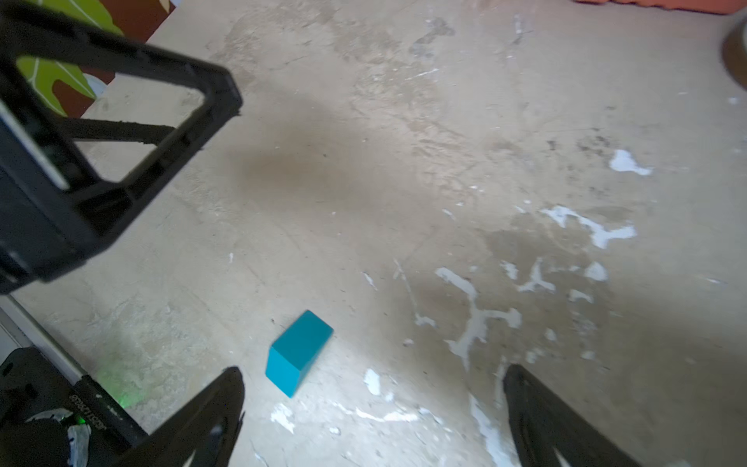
the teal block near column 298, row 351 how wide
[centimeters] Answer: 3.2 cm
